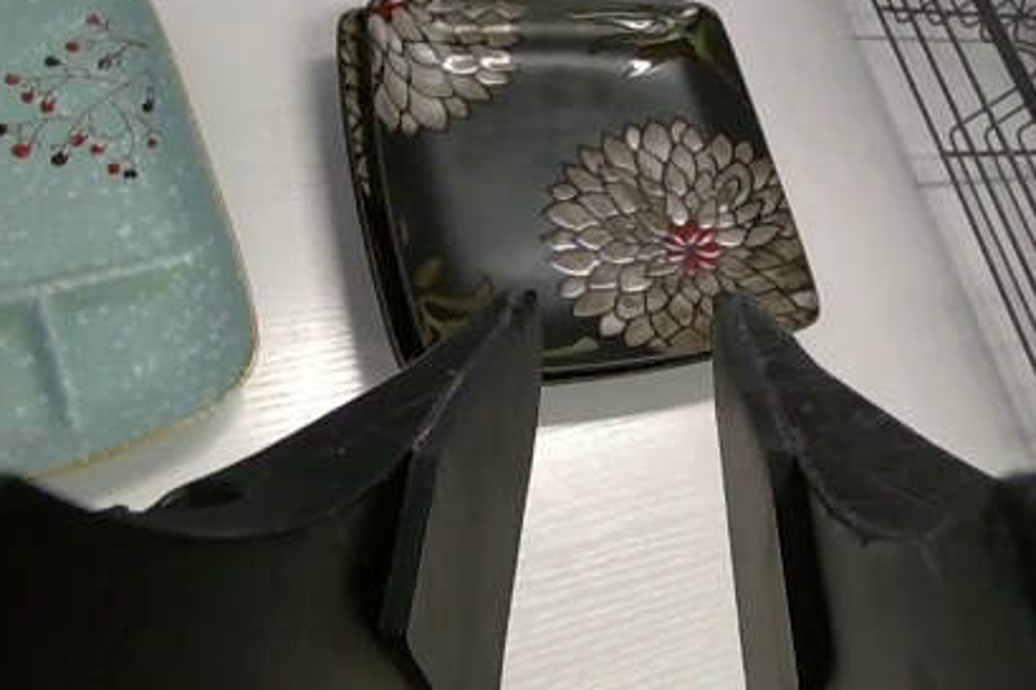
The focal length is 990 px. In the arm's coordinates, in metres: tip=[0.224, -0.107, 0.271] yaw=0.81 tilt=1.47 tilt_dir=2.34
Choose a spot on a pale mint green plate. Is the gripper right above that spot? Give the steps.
Pale mint green plate: pixel (51, 299)
Spot straight below the gripper: (355, 609)
Gap right in the image ≈ -0.124 m
Gap up in the image ≈ 0.093 m
Image right, in the arm's axes = (cos(yaw), sin(yaw)) = (cos(0.81), sin(0.81)) = (0.689, 0.724)
Image up, in the arm's axes = (-sin(yaw), cos(yaw)) = (-0.724, 0.689)
Move = gap right · image right + gap up · image up = -0.124 · (0.689, 0.724) + 0.093 · (-0.724, 0.689) = (-0.153, -0.026) m
Goal = tip + move = (0.224, -0.107) + (-0.153, -0.026) = (0.071, -0.133) m
Length of the move = √((-0.153)² + (-0.026)²) = 0.155 m
Lined up (within 0.02 m)? 0.155 ≥ 0.02, so no
